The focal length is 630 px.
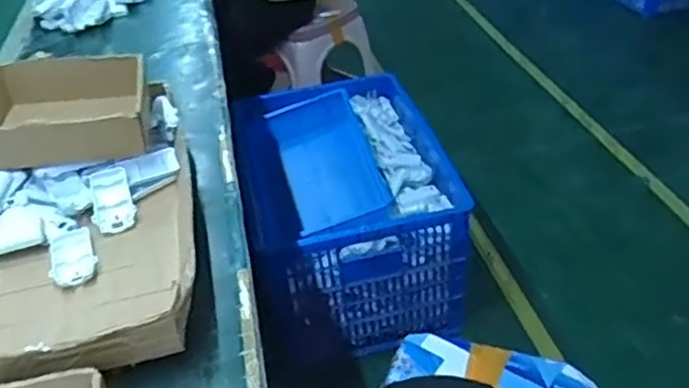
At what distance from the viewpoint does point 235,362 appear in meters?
0.63

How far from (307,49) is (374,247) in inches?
31.36

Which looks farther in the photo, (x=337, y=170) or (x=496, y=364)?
(x=337, y=170)

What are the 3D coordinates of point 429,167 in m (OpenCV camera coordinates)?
(0.203, -0.063, 1.506)

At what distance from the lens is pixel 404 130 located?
5.406 feet

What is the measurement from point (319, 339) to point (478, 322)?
0.47 metres

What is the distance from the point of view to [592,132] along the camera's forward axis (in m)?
2.09

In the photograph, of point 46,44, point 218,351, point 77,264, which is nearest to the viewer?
point 218,351

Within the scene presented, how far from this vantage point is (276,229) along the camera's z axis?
133.6 centimetres

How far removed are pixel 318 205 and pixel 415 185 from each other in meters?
0.28

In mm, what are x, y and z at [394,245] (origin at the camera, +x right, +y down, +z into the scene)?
(107, 111, 1345)

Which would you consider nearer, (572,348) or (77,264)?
(77,264)

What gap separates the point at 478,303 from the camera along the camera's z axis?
1.64 m

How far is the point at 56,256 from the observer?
2.485 feet

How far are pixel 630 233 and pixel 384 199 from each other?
2.630 ft

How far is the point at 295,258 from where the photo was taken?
128.9cm

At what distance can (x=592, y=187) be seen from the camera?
6.161ft

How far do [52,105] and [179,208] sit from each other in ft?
0.93

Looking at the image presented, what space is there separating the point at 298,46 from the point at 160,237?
4.035 feet

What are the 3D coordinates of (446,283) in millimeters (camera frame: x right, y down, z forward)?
(232, 205, 1436)

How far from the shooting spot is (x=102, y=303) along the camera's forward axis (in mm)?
698

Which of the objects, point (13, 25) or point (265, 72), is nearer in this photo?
point (13, 25)

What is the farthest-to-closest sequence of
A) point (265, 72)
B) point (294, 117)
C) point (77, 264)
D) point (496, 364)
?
point (265, 72)
point (294, 117)
point (496, 364)
point (77, 264)
